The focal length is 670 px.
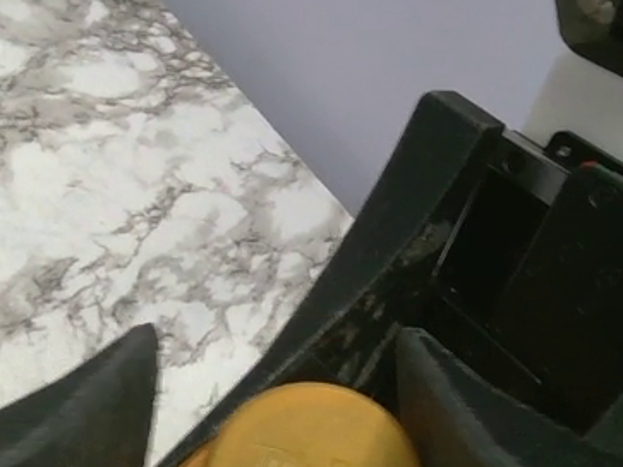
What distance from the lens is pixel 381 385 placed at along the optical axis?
7.49 inches

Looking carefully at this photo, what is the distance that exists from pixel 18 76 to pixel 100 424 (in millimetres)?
515

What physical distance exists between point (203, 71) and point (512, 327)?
1.932ft

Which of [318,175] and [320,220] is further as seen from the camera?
[318,175]

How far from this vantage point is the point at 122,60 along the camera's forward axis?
636mm

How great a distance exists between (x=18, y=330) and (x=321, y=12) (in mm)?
428

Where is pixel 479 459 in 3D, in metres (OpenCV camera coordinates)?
(0.020, 0.027, 0.080)

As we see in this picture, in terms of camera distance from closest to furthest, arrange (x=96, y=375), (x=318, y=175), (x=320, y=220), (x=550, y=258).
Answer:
(x=96, y=375)
(x=550, y=258)
(x=320, y=220)
(x=318, y=175)

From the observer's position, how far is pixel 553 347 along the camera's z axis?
6.26 inches

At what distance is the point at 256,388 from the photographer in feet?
0.516

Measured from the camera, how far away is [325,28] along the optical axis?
69.0 centimetres

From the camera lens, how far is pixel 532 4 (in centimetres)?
59.0

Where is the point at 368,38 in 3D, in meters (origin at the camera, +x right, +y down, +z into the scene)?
(0.056, -0.193, 0.673)

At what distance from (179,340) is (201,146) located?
0.684ft

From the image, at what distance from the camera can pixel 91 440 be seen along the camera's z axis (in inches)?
3.98

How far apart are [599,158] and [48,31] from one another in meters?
0.554

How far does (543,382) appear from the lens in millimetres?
162

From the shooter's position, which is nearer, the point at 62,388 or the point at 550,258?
the point at 62,388

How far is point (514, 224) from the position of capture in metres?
0.175

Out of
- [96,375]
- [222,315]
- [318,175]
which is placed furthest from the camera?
[318,175]

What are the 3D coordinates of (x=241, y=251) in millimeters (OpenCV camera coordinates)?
(-63, 16, 602)

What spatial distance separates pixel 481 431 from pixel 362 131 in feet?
2.134

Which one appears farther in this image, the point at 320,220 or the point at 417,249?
the point at 320,220
